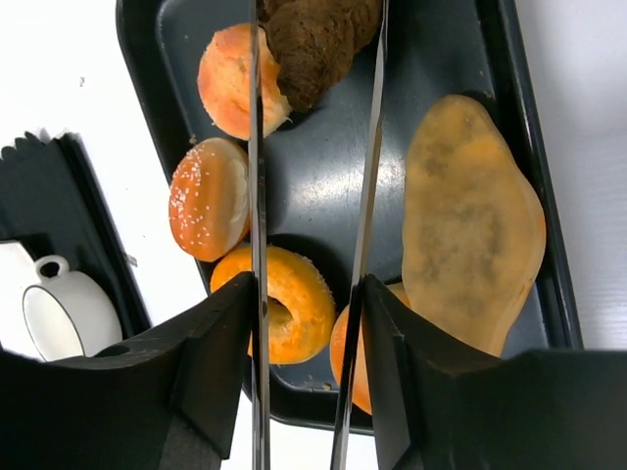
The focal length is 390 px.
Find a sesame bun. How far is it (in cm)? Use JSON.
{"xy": [210, 178], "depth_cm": 23.9}
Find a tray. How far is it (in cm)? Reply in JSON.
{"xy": [454, 46], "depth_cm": 18.9}
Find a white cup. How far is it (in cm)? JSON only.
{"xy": [71, 317], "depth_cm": 35.5}
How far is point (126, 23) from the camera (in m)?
0.27
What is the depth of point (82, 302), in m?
0.37
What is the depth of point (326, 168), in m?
0.24
